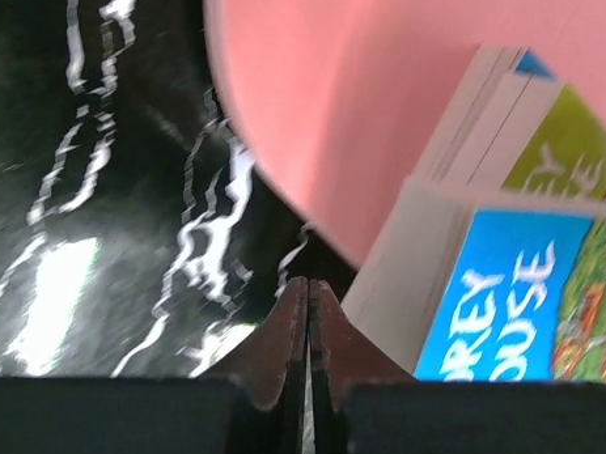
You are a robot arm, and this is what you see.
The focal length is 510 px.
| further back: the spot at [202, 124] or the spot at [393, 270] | the spot at [202, 124] |
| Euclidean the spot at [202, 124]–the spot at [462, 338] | 11 centimetres |
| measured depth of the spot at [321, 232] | 22 centimetres |
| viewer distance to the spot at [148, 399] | 3 centimetres |
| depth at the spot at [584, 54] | 25 centimetres |
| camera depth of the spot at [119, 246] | 19 centimetres |
